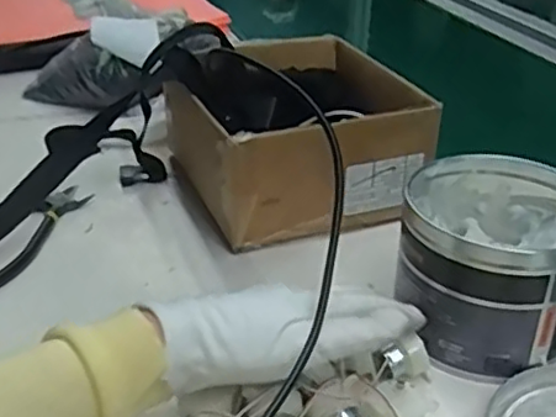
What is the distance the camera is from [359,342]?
39.6cm

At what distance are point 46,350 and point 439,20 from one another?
4.781 feet

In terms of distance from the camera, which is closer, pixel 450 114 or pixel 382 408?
pixel 382 408

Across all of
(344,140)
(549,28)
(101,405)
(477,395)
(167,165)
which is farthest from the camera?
(549,28)

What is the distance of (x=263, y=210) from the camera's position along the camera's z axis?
57.8cm

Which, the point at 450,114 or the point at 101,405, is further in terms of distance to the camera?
the point at 450,114

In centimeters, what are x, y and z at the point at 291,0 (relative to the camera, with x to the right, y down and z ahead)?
(2.5, -38.9, 136.4)

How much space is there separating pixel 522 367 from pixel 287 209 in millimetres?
223

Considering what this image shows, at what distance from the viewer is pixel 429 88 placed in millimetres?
1698

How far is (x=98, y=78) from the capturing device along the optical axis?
0.801 meters

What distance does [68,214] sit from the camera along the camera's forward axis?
639 mm

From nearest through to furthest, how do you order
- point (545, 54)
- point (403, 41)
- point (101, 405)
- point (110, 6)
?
point (101, 405) → point (110, 6) → point (545, 54) → point (403, 41)

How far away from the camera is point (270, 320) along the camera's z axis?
400 mm

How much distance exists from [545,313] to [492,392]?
0.060 m

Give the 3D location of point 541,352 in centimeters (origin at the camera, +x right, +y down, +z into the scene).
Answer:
(16.7, 9.1, 45.7)

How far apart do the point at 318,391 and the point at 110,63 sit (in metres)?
0.514

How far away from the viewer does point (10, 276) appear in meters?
0.557

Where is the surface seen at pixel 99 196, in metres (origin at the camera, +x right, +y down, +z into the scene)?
(-0.163, -0.011, 0.669)

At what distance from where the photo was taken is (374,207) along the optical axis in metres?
0.619

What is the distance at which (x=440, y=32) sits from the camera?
5.418 feet

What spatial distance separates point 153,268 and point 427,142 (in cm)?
24.6

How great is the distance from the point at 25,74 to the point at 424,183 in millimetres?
587

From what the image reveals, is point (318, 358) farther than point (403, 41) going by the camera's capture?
No
